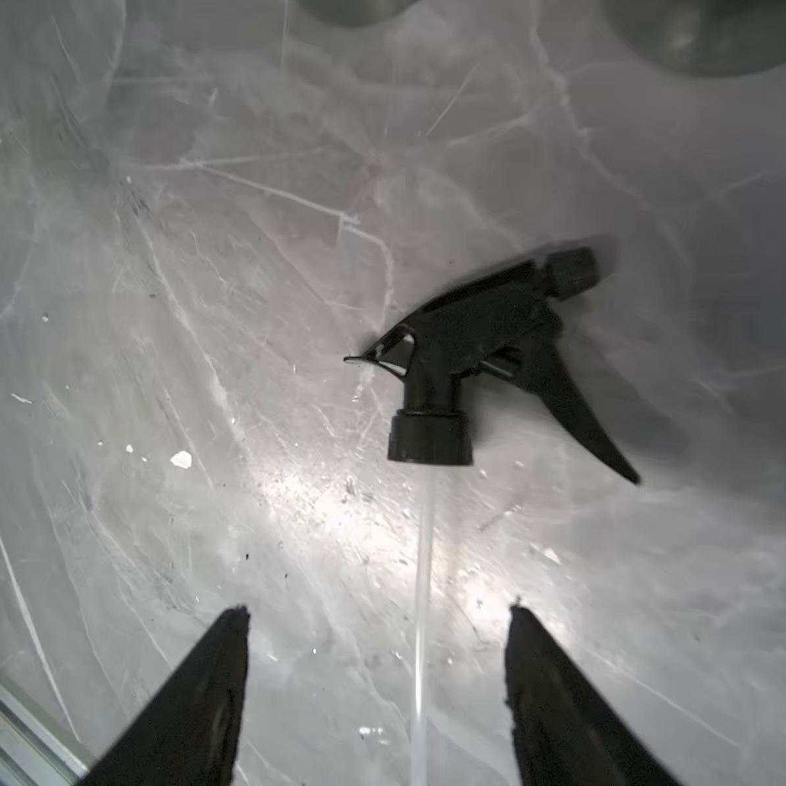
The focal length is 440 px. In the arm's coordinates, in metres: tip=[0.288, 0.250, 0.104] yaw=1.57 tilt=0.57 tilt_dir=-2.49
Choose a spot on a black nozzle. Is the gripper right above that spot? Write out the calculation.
Black nozzle: pixel (467, 348)
Spot straight below the gripper: (445, 515)
Offset right in the picture ~ 0.011 m
Offset up in the picture ~ 0.062 m
Picture right, in the arm's axes = (cos(yaw), sin(yaw)) = (cos(1.57), sin(1.57)) = (0.001, 1.000)
Picture up, in the arm's axes = (-sin(yaw), cos(yaw)) = (-1.000, 0.001)
Move = offset right * picture right + offset up * picture up = 0.011 * (0.001, 1.000) + 0.062 * (-1.000, 0.001) = (-0.062, 0.011) m
Target = tip + move = (0.288, 0.250) + (-0.062, 0.011) = (0.226, 0.261) m
Length of the move = sqrt((-0.062)**2 + 0.011**2) = 0.063 m
Lined up (within 0.02 m)? 0.063 >= 0.02, so no
